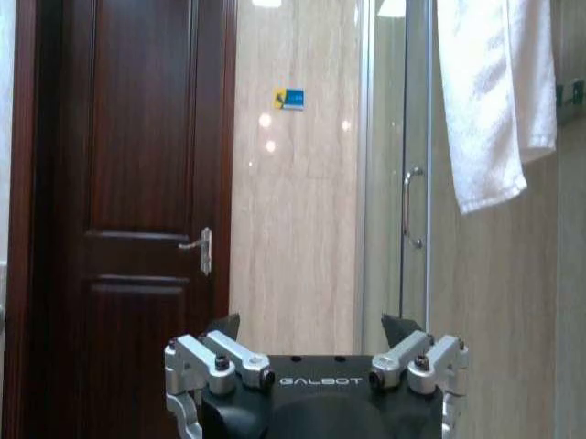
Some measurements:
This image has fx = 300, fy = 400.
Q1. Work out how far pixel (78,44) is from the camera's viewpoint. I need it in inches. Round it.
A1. about 50 inches

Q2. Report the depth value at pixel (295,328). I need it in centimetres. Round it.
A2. about 122 centimetres

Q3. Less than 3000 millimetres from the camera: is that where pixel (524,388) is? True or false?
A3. true

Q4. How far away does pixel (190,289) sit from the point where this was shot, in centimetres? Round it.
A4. about 129 centimetres

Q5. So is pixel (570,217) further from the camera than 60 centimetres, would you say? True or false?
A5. true

